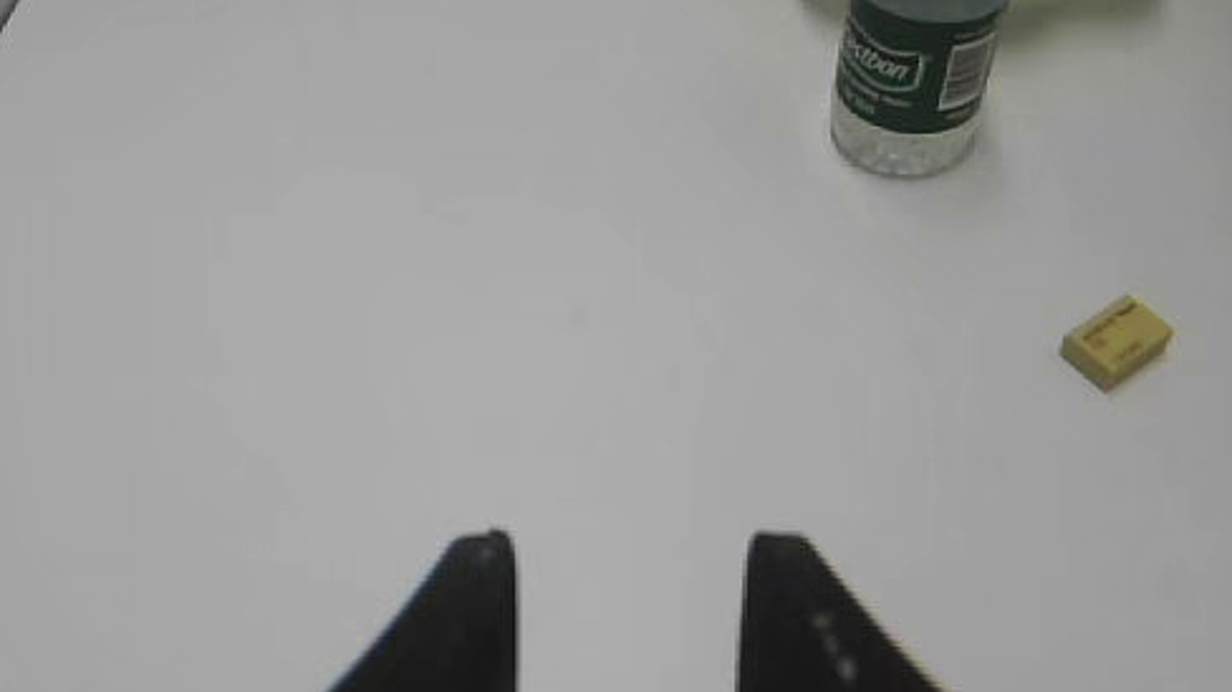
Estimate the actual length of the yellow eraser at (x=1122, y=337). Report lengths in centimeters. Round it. 3 cm
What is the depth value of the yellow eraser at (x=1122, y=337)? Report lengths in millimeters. 431 mm
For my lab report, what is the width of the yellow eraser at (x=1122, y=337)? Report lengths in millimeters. 22 mm
